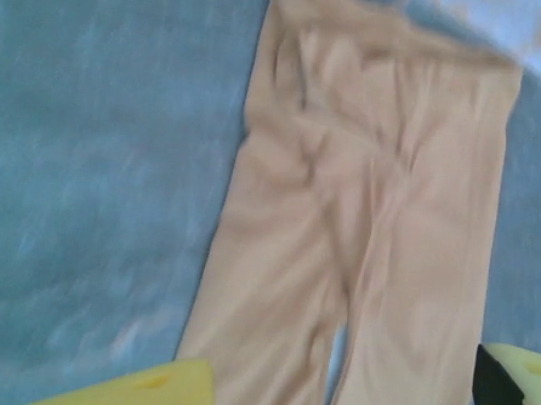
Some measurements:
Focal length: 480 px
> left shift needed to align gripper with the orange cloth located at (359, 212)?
no
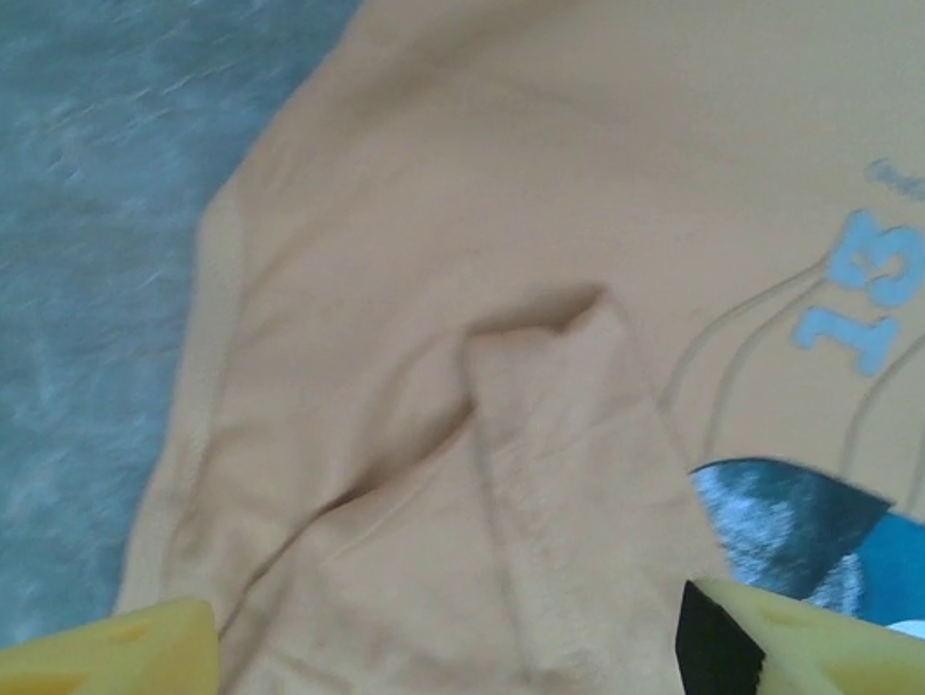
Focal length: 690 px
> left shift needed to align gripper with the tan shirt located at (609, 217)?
no
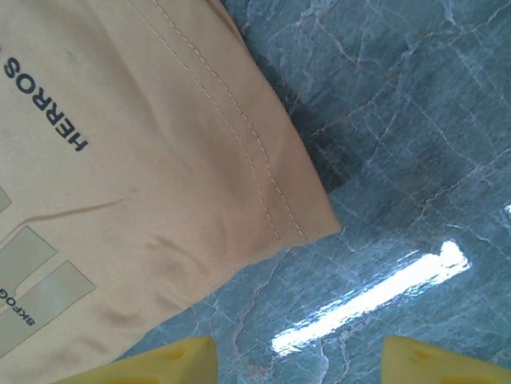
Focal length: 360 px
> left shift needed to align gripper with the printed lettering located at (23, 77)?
yes
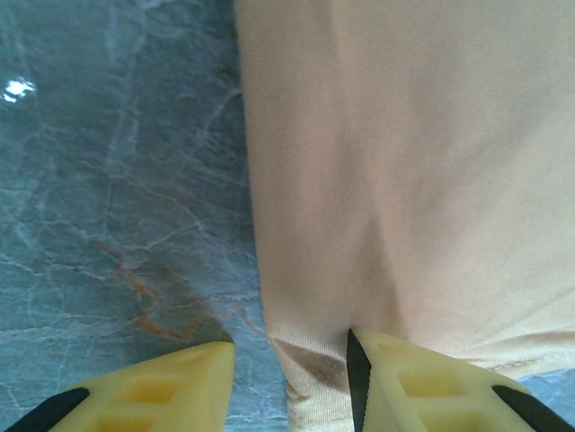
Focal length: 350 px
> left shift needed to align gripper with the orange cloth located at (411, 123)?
no
